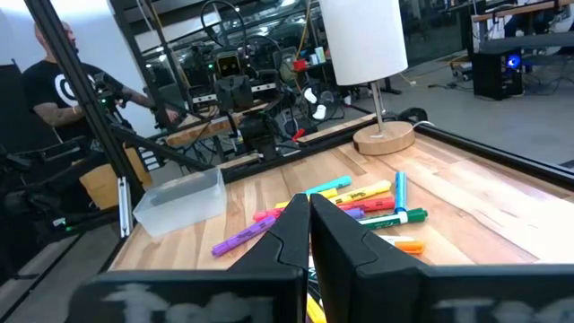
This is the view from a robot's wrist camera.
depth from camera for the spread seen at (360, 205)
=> 47.4 centimetres from the camera.
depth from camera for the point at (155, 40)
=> 220.8 centimetres from the camera.
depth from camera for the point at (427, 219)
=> 41.6 centimetres from the camera.
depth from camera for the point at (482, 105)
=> 314.3 centimetres from the camera.
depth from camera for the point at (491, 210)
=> 39.3 centimetres from the camera.
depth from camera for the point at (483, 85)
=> 329.8 centimetres from the camera.
